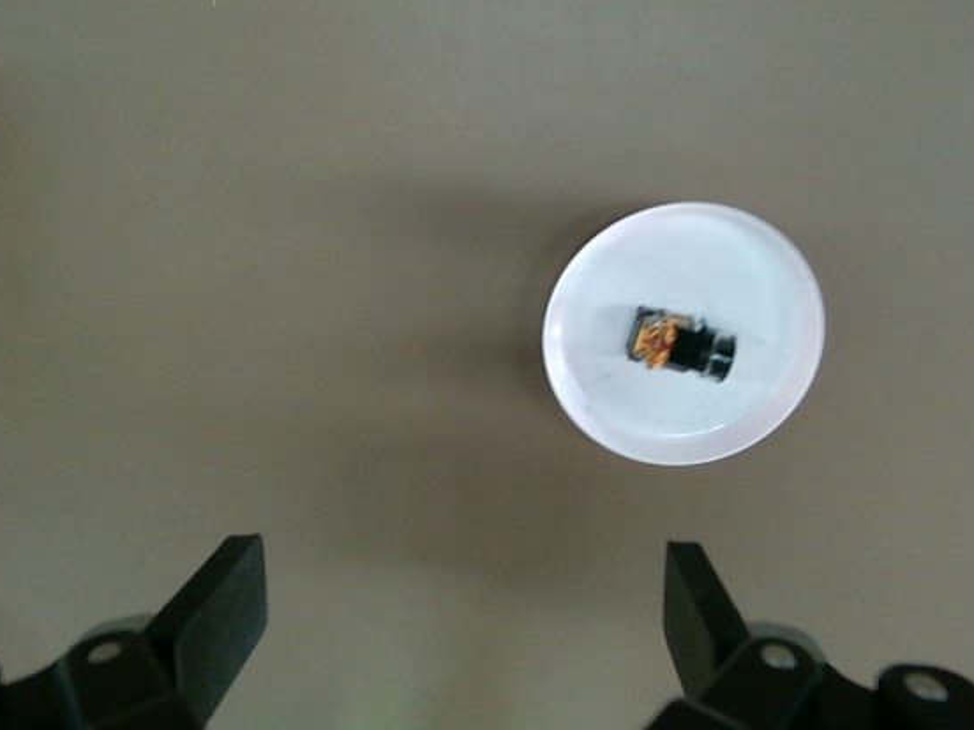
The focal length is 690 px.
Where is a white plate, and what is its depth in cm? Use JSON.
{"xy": [713, 263], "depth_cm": 45.4}
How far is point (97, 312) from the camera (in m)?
0.492
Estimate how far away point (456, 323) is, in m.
0.481
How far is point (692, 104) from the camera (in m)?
0.432
